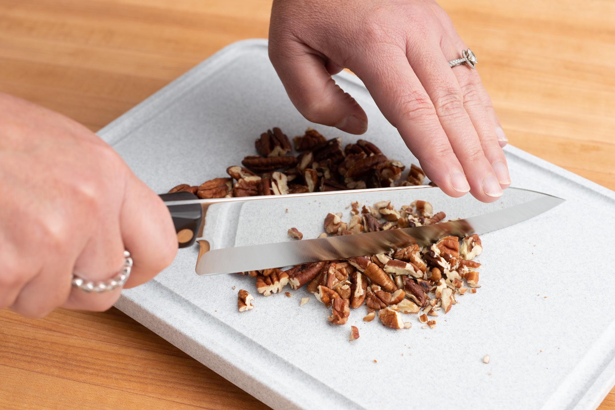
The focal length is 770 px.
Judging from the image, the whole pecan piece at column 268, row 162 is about 3.2 cm long.
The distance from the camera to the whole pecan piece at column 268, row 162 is 44.0 cm.
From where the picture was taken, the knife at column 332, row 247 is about 38.2 cm away.
